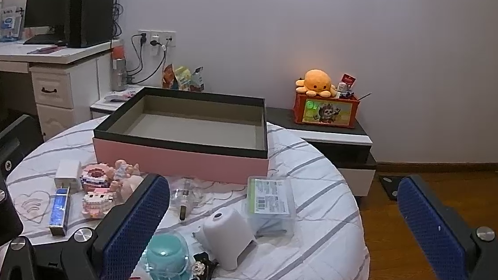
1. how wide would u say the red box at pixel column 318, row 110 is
146 mm
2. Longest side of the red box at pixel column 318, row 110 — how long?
340 mm
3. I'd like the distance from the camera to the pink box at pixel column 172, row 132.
502 mm
